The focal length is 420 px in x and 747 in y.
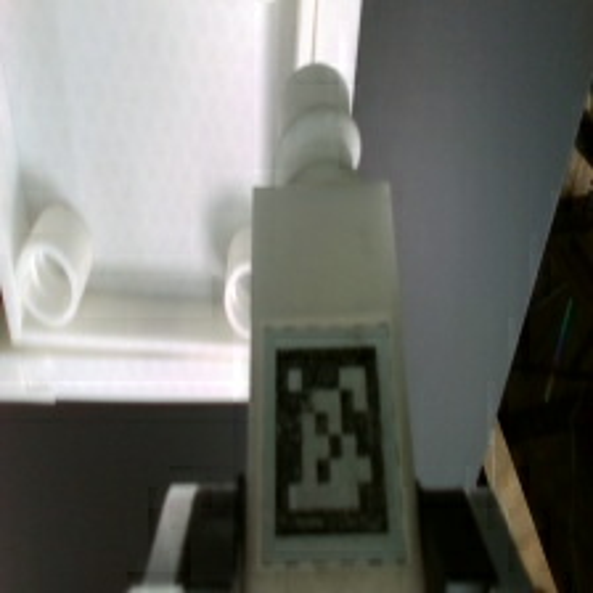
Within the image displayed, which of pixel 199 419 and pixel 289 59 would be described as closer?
pixel 289 59

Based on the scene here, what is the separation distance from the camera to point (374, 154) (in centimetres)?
25.3

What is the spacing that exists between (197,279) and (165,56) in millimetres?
80

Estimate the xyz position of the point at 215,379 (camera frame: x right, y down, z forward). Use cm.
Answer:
(-5.3, 3.1, 26.2)

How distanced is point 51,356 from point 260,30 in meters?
0.163

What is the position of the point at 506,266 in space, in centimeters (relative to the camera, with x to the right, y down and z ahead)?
(14.2, -1.0, 28.8)

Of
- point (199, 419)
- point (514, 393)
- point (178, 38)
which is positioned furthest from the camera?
point (514, 393)

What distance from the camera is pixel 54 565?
355mm

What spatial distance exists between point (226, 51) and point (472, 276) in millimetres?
183

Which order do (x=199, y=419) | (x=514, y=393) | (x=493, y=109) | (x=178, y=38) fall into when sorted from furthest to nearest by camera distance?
1. (x=514, y=393)
2. (x=199, y=419)
3. (x=493, y=109)
4. (x=178, y=38)

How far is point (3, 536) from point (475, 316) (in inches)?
15.07

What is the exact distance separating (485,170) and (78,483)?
32.1 centimetres

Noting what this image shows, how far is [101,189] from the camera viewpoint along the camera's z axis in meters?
0.245

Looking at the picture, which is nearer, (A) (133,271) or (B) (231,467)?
(A) (133,271)

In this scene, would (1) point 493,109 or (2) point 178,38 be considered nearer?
(2) point 178,38

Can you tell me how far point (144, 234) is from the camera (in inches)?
10.08

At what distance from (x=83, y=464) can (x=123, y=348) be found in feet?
0.349

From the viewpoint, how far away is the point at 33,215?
24.6cm

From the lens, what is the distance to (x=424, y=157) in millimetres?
256

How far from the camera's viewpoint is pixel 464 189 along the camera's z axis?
10.46 inches

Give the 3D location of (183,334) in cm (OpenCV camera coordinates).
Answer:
(-7.1, 1.5, 25.3)

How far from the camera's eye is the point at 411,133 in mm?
251

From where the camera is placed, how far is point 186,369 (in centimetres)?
25.7
